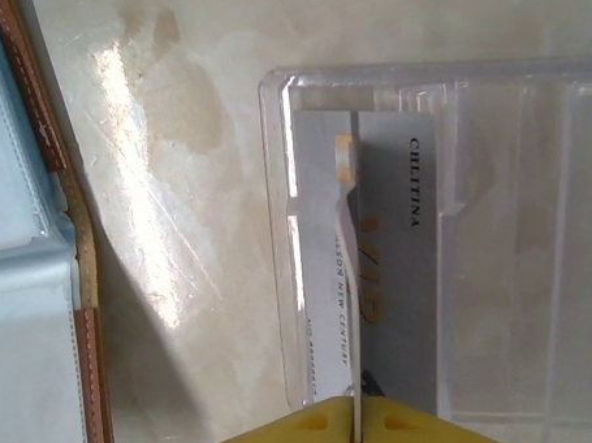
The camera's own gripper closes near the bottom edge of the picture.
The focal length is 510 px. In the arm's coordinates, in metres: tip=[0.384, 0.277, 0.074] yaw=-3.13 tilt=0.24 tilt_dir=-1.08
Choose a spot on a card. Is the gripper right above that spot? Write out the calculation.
Card: pixel (394, 263)
Going straight down, the gripper lands at: (370, 353)
Error right in the picture ≈ 0.006 m
Error up in the picture ≈ 0.023 m
Picture right, in the arm's axes = (cos(yaw), sin(yaw)) = (cos(-3.13), sin(-3.13)) = (-1.000, -0.012)
Picture up, in the arm's axes = (-sin(yaw), cos(yaw)) = (0.012, -1.000)
Move = error right * picture right + error up * picture up = 0.006 * (-1.000, -0.012) + 0.023 * (0.012, -1.000) = (-0.006, -0.023) m
New position = tip + move = (0.384, 0.277) + (-0.006, -0.023) = (0.378, 0.254) m
Distance to move = sqrt((-0.006)^2 + (-0.023)^2) = 0.024 m
Lined up (within 0.02 m)? 0.024 >= 0.02, so no
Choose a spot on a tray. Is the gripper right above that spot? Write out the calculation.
Tray: pixel (588, 235)
Going straight down, the gripper lands at: (370, 353)
Error right in the picture ≈ 0.058 m
Error up in the picture ≈ 0.020 m
Picture right, in the arm's axes = (cos(yaw), sin(yaw)) = (cos(-3.13), sin(-3.13)) = (-1.000, -0.012)
Picture up, in the arm's axes = (-sin(yaw), cos(yaw)) = (0.012, -1.000)
Move = error right * picture right + error up * picture up = 0.058 * (-1.000, -0.012) + 0.020 * (0.012, -1.000) = (-0.058, -0.021) m
New position = tip + move = (0.384, 0.277) + (-0.058, -0.021) = (0.326, 0.256) m
Distance to move = sqrt((-0.058)^2 + (-0.021)^2) = 0.062 m
Lined up (within 0.02 m)? 0.062 >= 0.02, so no
